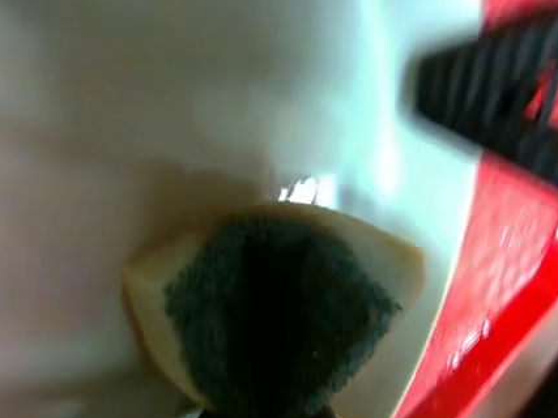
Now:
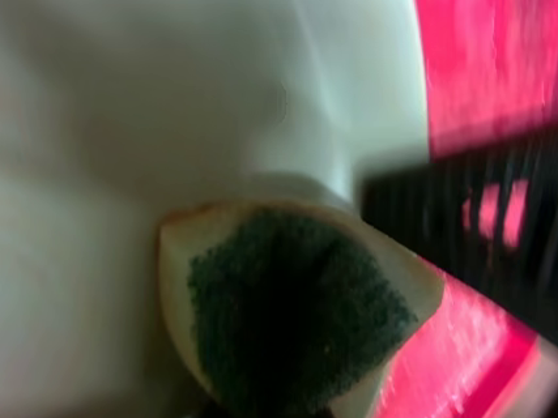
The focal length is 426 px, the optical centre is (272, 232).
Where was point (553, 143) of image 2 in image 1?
moved
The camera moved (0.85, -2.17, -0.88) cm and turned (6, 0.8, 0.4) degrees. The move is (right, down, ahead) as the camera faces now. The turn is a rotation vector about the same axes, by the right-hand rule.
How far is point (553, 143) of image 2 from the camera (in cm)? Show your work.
Same point in image 1: it moved, so can't triangulate
Estimated depth ≈ 7.5 cm
